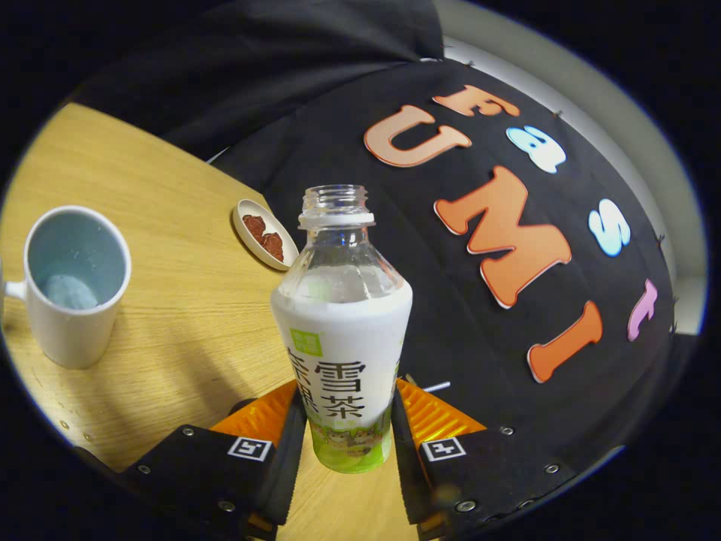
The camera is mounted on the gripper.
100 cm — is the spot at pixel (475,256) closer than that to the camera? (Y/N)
Y
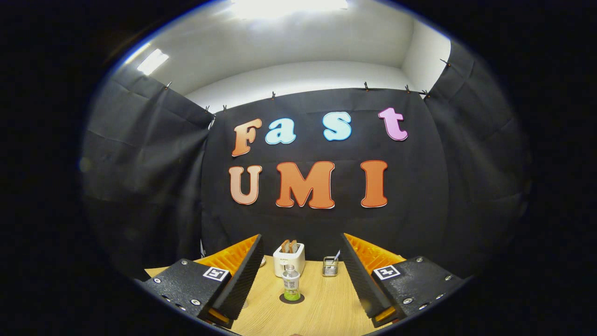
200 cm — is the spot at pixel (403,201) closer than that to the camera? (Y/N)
Y
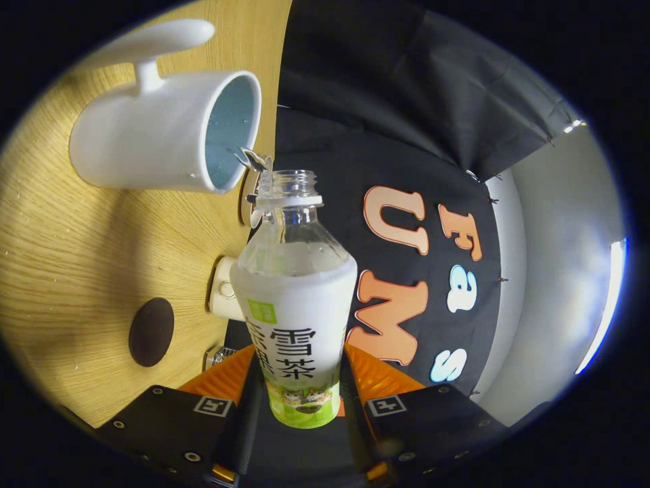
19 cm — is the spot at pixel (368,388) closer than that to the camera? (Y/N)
Y
